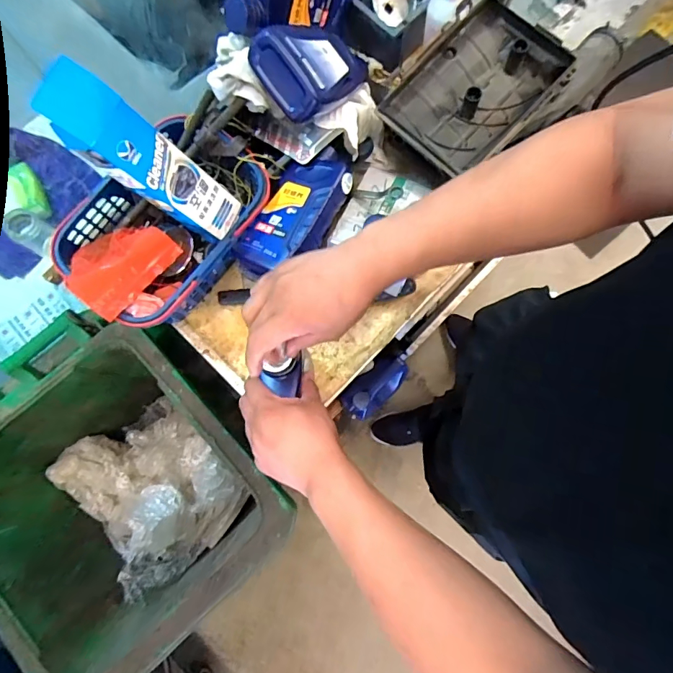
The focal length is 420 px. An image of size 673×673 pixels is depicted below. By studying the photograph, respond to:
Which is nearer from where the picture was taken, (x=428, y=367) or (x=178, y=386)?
(x=178, y=386)

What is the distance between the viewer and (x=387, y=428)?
1506 millimetres

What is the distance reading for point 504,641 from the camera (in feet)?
1.072

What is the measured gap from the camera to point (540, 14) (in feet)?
6.544

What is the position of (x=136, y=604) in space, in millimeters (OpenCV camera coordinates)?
(-432, 580, 913)

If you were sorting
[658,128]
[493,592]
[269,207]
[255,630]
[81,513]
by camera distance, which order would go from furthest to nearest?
[255,630] → [81,513] → [269,207] → [493,592] → [658,128]

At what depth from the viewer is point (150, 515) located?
2.987 feet

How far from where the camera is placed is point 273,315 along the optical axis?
1.349ft

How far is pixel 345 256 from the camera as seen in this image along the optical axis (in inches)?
16.19

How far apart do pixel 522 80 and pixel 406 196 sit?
291mm

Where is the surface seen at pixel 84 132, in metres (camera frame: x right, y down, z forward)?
(-0.282, -0.229, 0.473)

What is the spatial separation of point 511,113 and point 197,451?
96.5 cm

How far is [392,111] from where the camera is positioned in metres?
0.690

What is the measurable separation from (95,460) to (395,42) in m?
1.079

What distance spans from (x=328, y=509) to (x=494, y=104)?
701 mm

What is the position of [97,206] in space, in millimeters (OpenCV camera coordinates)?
(-373, -203, 661)

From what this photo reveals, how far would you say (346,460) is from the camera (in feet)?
1.477

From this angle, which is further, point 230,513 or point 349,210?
point 230,513

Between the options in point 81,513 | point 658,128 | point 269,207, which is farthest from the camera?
point 81,513

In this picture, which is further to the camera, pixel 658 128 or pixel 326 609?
pixel 326 609

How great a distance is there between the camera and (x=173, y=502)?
3.165 feet

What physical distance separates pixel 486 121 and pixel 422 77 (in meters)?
0.131

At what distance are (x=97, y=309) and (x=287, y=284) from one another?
0.340 meters
